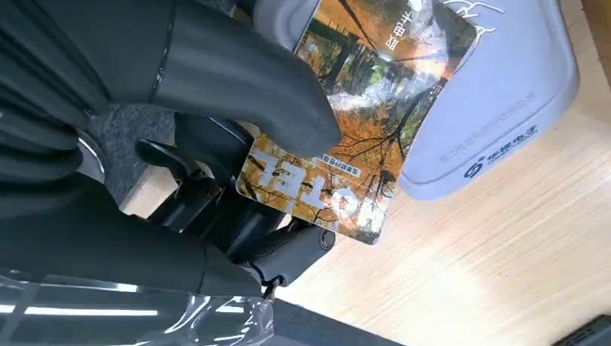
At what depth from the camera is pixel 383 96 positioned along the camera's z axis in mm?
122

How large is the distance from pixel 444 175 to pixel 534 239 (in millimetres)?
121

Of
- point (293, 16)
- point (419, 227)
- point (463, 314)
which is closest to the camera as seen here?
point (293, 16)

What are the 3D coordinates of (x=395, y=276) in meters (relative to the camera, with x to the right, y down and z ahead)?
(0.066, 0.076, 0.236)

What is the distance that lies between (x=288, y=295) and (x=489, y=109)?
0.561 feet

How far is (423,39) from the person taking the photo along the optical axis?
0.12m

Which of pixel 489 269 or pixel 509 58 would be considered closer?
pixel 509 58

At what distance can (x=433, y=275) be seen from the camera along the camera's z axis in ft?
0.80

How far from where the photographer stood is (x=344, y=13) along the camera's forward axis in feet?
0.36

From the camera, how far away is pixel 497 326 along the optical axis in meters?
0.32

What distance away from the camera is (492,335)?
1.085 feet

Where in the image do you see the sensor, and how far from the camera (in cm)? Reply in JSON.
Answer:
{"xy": [507, 81], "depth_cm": 14.3}

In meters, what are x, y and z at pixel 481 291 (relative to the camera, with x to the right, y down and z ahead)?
(0.149, 0.101, 0.271)

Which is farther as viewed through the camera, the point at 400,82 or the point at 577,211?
the point at 577,211

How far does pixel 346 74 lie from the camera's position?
118 millimetres

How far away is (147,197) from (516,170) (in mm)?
212

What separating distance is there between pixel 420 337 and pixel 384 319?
0.06 metres

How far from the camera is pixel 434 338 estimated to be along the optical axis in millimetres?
313
